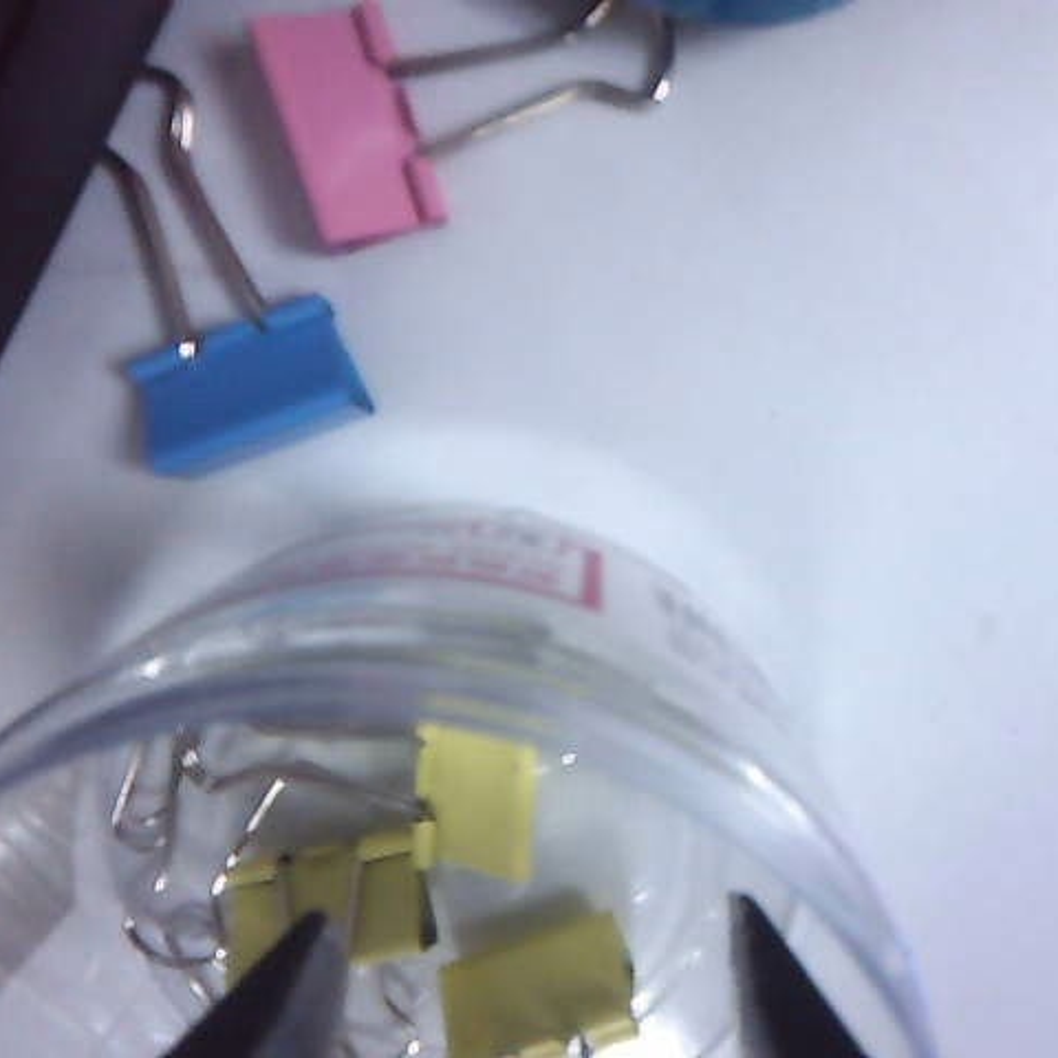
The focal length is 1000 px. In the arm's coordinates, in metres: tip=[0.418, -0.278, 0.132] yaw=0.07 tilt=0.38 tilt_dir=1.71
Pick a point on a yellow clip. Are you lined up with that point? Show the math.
Yellow clip: pixel (541, 986)
Where the gripper would land: (570, 772)
Error right in the image: about -0.003 m
Error up in the image: about -0.028 m
Image right, in the arm's axes = (cos(yaw), sin(yaw)) = (cos(0.07), sin(0.07)) = (0.998, 0.070)
Image up, in the arm's axes = (-sin(yaw), cos(yaw)) = (-0.070, 0.998)
Move = error right * image right + error up * image up = -0.003 * (0.998, 0.070) + (-0.028) * (-0.070, 0.998) = (-0.001, -0.028) m
New position = tip + move = (0.418, -0.278) + (-0.001, -0.028) = (0.417, -0.306) m
Length of the move = sqrt((-0.001)^2 + (-0.028)^2) = 0.028 m
Lined up (within 0.02 m)? 0.028 >= 0.02, so no
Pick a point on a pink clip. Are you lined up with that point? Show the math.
Pink clip: pixel (360, 126)
Where the gripper would land: (570, 772)
Error right in the image: about -0.024 m
Error up in the image: about 0.080 m
Image right, in the arm's axes = (cos(yaw), sin(yaw)) = (cos(0.07), sin(0.07)) = (0.998, 0.070)
Image up, in the arm's axes = (-sin(yaw), cos(yaw)) = (-0.070, 0.998)
Move = error right * image right + error up * image up = -0.024 * (0.998, 0.070) + 0.080 * (-0.070, 0.998) = (-0.030, 0.078) m
New position = tip + move = (0.418, -0.278) + (-0.030, 0.078) = (0.388, -0.200) m
Length of the move = sqrt((-0.030)^2 + 0.078^2) = 0.084 m
Lined up (within 0.02 m)? 0.084 >= 0.02, so no
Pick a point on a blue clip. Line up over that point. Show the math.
Blue clip: pixel (252, 386)
Where the gripper would land: (570, 772)
Error right in the image: about -0.038 m
Error up in the image: about 0.051 m
Image right, in the arm's axes = (cos(yaw), sin(yaw)) = (cos(0.07), sin(0.07)) = (0.998, 0.070)
Image up, in the arm's axes = (-sin(yaw), cos(yaw)) = (-0.070, 0.998)
Move = error right * image right + error up * image up = -0.038 * (0.998, 0.070) + 0.051 * (-0.070, 0.998) = (-0.041, 0.048) m
New position = tip + move = (0.418, -0.278) + (-0.041, 0.048) = (0.377, -0.230) m
Length of the move = sqrt((-0.041)^2 + 0.048^2) = 0.063 m
Lined up before moving (within 0.02 m)? 0.063 >= 0.02, so no
